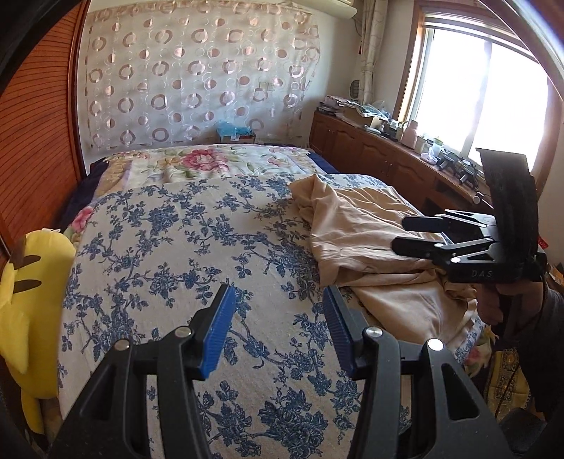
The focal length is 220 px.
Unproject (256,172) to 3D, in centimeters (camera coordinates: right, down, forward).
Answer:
(-12.1, -32.1, 108.5)

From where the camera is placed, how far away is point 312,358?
17.4 cm

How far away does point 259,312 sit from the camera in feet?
0.67

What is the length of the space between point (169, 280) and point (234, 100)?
2.01 metres

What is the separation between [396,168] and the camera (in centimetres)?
136.5

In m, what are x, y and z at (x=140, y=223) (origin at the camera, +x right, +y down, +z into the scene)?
(-0.205, -0.016, 0.270)

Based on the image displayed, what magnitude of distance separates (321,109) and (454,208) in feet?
5.44

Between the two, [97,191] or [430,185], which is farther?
[430,185]

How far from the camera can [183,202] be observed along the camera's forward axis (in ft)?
1.07

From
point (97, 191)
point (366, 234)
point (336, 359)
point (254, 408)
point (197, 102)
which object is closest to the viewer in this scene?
point (254, 408)

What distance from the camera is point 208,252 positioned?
253mm

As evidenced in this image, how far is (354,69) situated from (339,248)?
2.54m

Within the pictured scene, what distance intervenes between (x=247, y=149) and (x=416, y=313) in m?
1.34

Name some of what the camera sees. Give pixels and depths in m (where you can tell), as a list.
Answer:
- yellow plush toy [28,293]
- beige garment [367,240]: 0.287 m
- blue-flowered bedspread [183,254]: 0.243 m
- flowered quilt [212,162]: 1.079 m
- window [486,102]
- wooden cabinet [388,155]: 1.412 m

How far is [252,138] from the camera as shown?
179.0 centimetres

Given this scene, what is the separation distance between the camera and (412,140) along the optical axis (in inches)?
54.66

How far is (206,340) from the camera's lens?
7.1 centimetres

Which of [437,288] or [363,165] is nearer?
[437,288]
